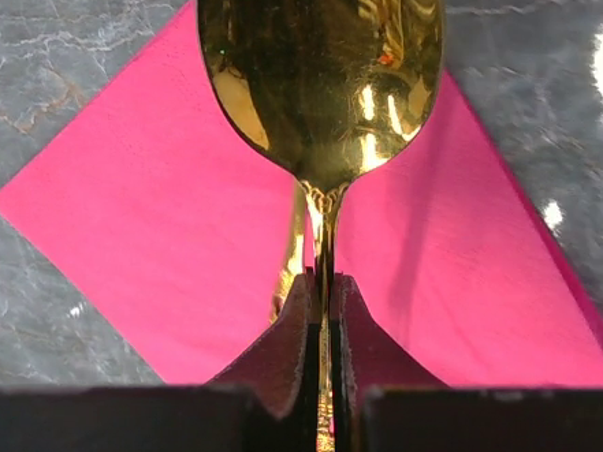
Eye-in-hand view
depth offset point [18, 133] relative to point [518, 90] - 8.3 centimetres
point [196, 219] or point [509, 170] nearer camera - point [509, 170]
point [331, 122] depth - 11.1 centimetres
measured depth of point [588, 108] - 14.3 centimetres
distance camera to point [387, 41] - 10.3 centimetres
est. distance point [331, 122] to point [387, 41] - 2.0 centimetres
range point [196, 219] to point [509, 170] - 12.0 centimetres
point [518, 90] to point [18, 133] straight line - 19.9 centimetres
